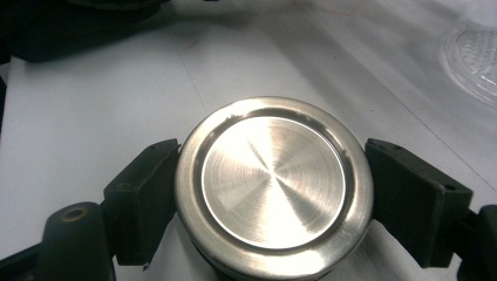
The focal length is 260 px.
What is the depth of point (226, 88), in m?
0.143
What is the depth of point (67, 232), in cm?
5.5
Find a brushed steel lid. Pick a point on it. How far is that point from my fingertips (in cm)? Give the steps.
Where the fingertips would meet: at (268, 159), depth ≈ 11.2 cm
Brushed steel lid: at (274, 184), depth ≈ 8.0 cm
Forward = object depth − fingertip depth = 8.0 − 11.2 = -3.2 cm
Right of the fingertips ≈ 0.0 cm
Down from the fingertips ≈ 0.5 cm
Total distance = √(forward² + right² + down²) = √((-3.2)² + 0.0² + 0.5²) = 3.2 cm
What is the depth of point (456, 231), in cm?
6.3
